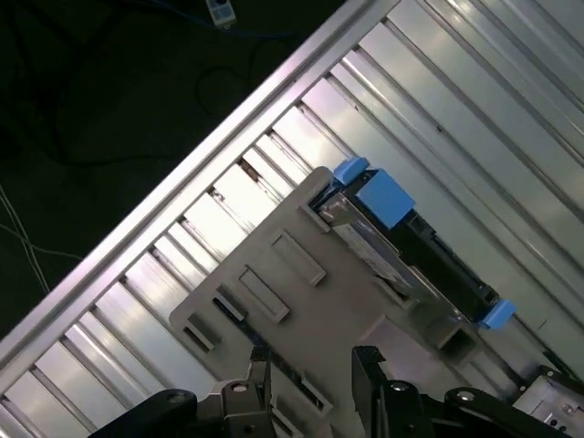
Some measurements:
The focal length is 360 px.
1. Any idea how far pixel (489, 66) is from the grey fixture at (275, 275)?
29.5 cm.
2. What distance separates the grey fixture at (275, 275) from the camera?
33.7 cm.
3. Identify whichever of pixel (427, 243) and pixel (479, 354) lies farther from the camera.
Pixel (479, 354).
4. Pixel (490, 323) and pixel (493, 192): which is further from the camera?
Pixel (493, 192).
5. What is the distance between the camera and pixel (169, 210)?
34.8 cm.
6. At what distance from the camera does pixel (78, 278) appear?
34.3 cm.
